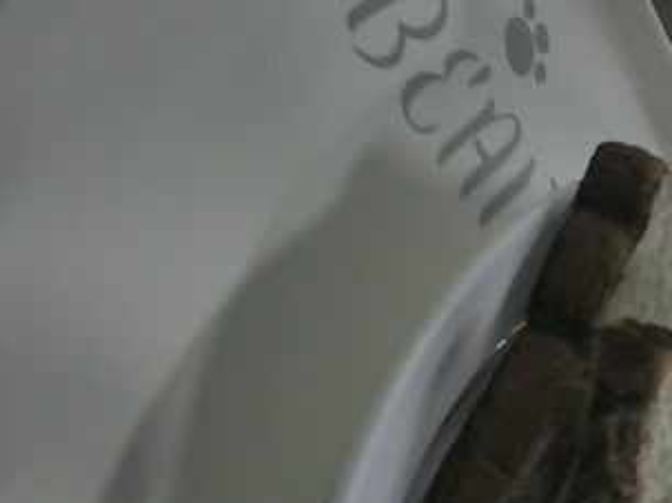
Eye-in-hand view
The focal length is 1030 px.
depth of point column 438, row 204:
23 centimeters
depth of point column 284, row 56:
19 centimeters
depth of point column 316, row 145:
20 centimeters
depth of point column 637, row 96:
29 centimeters
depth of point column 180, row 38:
18 centimeters
